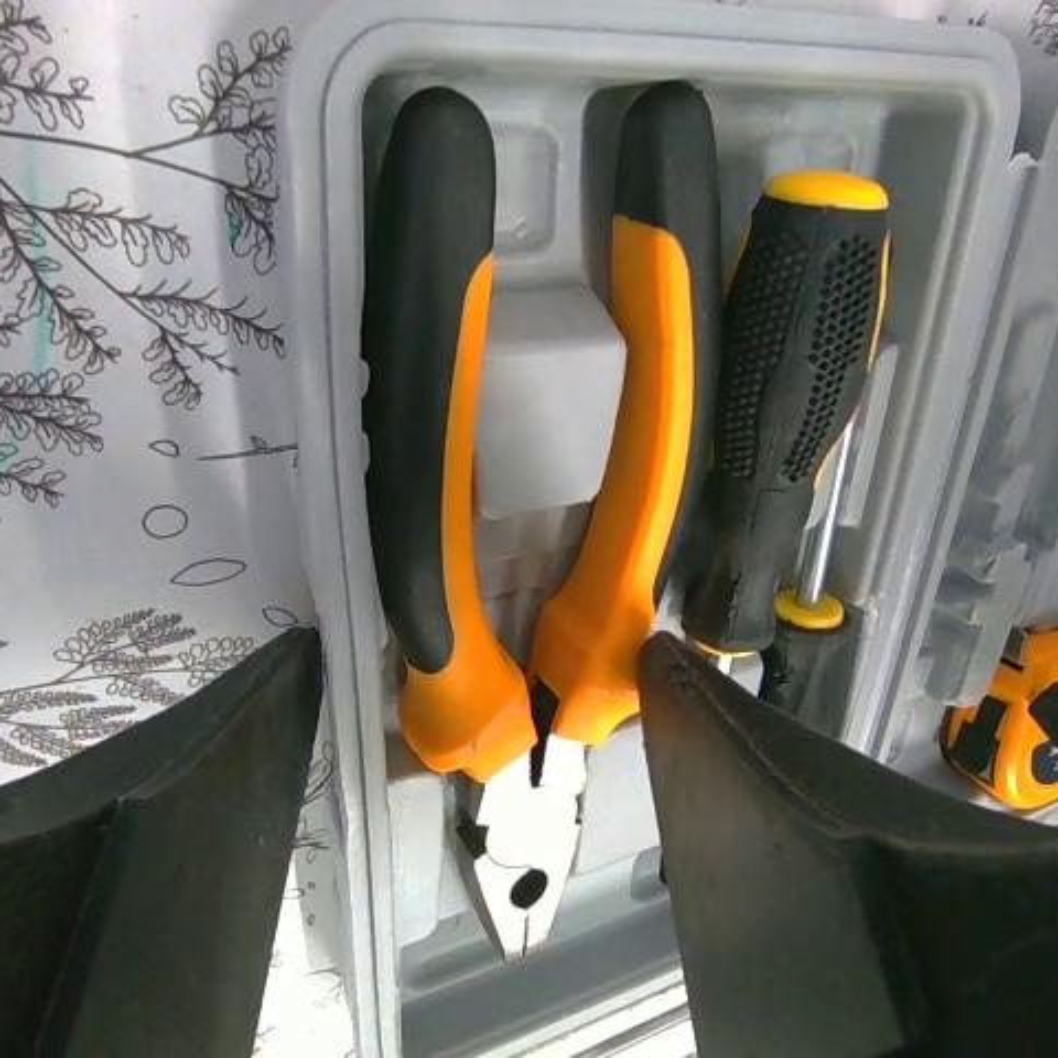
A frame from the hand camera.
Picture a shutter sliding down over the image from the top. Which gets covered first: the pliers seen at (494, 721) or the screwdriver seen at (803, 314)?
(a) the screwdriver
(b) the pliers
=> a
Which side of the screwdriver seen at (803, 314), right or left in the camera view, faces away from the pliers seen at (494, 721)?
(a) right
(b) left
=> a
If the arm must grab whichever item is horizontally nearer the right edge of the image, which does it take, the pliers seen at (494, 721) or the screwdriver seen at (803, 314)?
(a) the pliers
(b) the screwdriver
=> b
